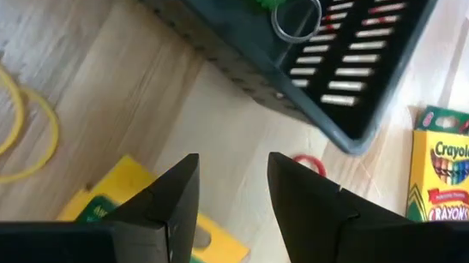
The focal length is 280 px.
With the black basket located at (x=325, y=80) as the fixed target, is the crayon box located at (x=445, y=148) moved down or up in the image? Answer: up
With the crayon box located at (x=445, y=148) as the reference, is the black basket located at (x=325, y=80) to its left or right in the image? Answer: left
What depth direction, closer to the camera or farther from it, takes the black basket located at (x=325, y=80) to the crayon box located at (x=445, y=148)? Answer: farther
